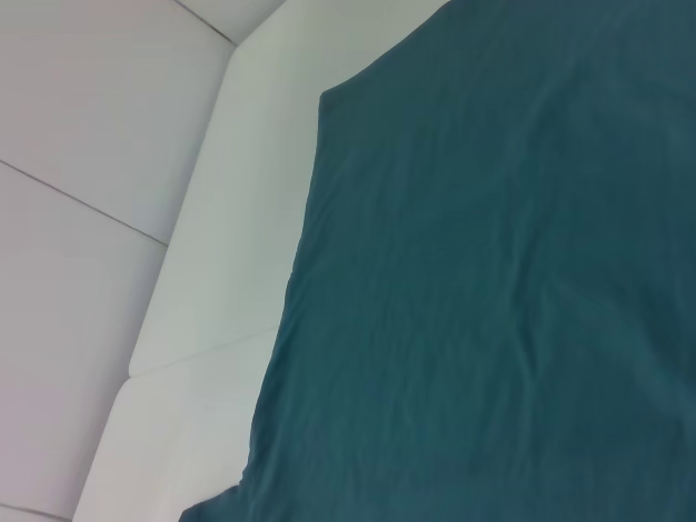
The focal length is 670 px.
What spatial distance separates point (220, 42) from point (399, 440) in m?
0.894

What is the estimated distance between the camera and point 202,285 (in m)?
0.815

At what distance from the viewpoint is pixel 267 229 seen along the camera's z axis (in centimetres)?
74.5

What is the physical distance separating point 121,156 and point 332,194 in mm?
455

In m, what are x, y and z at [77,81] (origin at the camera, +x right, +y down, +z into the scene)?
(-0.378, -0.251, 0.956)

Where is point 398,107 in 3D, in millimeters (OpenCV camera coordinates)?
(48, -146, 639)

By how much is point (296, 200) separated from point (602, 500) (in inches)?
18.79

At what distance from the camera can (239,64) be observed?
1.110m

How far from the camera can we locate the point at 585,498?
1.061 ft

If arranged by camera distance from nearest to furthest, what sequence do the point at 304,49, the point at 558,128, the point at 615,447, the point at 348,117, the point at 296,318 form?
the point at 615,447 < the point at 558,128 < the point at 296,318 < the point at 348,117 < the point at 304,49

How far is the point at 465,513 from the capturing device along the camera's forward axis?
37.2cm

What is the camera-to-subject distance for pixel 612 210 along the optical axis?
389mm

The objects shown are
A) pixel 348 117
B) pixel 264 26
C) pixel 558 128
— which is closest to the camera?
pixel 558 128

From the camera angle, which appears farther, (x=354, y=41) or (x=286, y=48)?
(x=286, y=48)

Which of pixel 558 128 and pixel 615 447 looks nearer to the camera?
pixel 615 447

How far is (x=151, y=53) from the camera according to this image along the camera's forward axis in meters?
1.047

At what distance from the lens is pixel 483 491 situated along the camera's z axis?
37.0 centimetres

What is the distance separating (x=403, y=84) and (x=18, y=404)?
0.589 metres

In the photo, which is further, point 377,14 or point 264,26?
point 264,26

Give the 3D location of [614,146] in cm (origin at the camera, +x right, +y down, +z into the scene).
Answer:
(16.1, -7.0, 41.0)

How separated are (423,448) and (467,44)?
14.11 inches

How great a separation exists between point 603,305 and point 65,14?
88.1 centimetres

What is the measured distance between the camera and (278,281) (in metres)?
0.670
